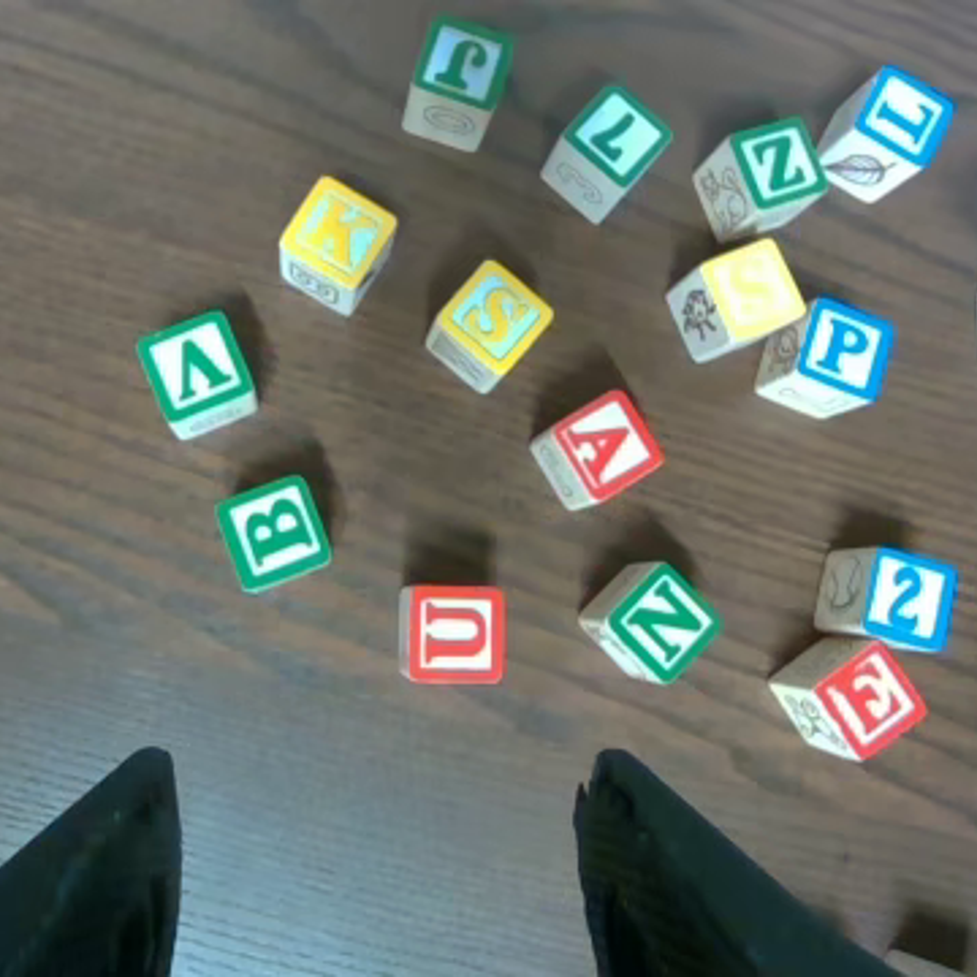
<question>Would moving the pale block located at (x=888, y=126) a bit to the left, as the camera sees it, bring it sideways closer to the cube located at (x=340, y=232)?</question>
<answer>yes</answer>
<question>If the frame stays fixed, which way must the picture move to put the cube located at (x=340, y=232) in the centre, right or left?</question>
<answer>right</answer>
<question>A curtain drawn sideways across the camera's view hides the pale block located at (x=888, y=126) sooner than the yellow block located at (x=495, y=316). Was it drawn from the left or right?</question>
<answer>right</answer>
